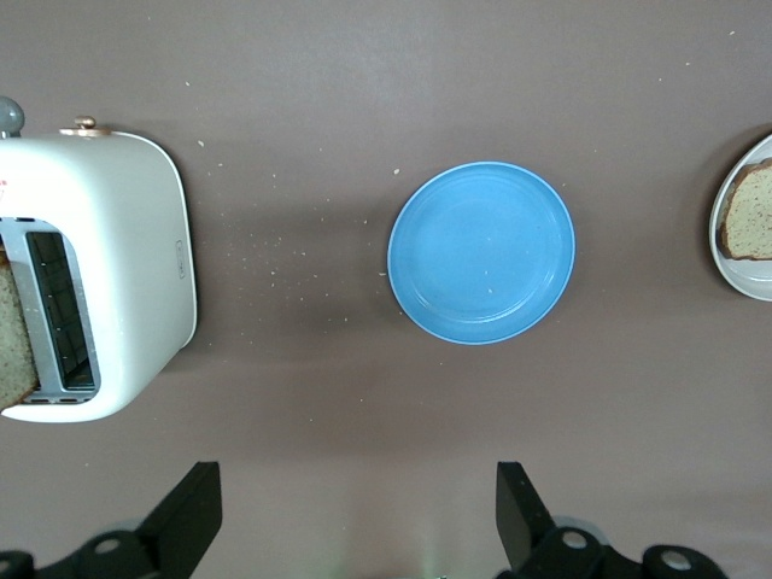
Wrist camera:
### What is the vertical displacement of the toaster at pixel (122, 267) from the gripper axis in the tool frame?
That's 66 mm up, gripper frame.

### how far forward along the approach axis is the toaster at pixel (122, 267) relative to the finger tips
About 194 mm.

